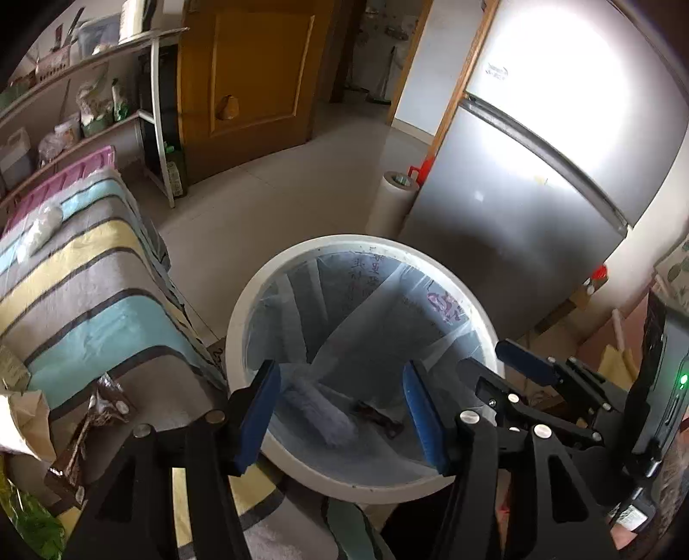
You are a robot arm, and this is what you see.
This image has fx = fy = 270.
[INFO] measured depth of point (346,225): 102.4 cm
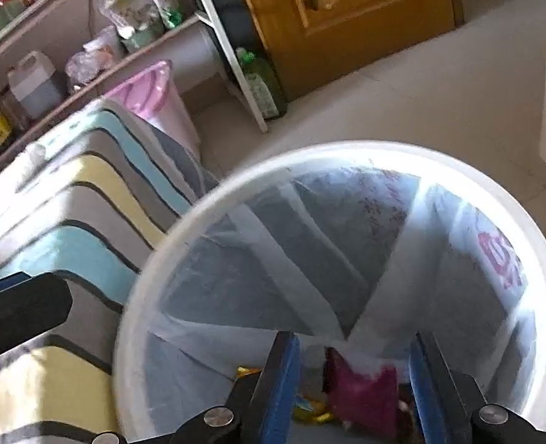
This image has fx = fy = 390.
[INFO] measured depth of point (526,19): 125.9 cm
